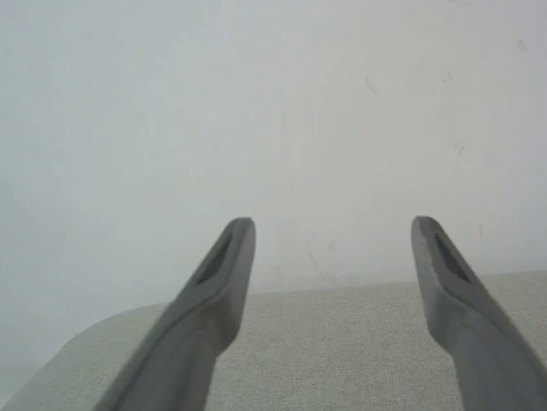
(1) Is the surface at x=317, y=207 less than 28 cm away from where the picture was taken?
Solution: no
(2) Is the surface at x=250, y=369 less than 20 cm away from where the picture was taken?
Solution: no
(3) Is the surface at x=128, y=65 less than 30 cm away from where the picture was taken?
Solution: no
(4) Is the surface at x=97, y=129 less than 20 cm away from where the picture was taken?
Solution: no
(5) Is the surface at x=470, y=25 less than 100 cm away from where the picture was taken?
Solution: yes
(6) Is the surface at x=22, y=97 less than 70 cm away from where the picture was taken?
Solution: yes
